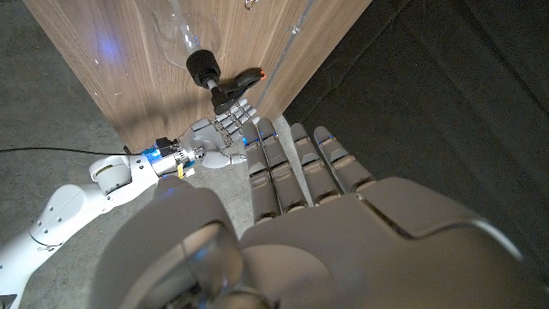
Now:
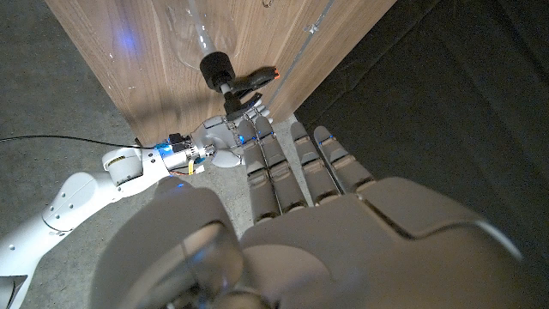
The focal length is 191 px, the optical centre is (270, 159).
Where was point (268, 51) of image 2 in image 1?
[252, 52]
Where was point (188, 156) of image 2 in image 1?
[177, 160]
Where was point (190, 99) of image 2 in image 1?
[177, 103]
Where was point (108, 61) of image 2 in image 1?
[94, 67]
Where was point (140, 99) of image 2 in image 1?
[127, 105]
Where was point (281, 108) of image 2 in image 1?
[270, 109]
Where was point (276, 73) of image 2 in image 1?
[262, 74]
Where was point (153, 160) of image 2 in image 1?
[141, 167]
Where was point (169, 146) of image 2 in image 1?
[157, 151]
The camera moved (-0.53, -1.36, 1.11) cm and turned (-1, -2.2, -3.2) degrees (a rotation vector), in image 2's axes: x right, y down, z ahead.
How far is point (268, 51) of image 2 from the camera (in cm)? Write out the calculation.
Same point in image 1: (252, 52)
Lens distortion: small, but non-square pixels can throw off triangulation
Estimated depth: about 48.3 cm
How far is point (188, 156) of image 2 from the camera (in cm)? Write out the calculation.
Same point in image 1: (177, 160)
Lens distortion: small
Without the rotation = (177, 160) rotated by (1, 2.2, 3.2) degrees = (186, 152)
Shift in y = 152 - 156 = -4 px, too small to triangulate
Estimated depth: about 44.0 cm
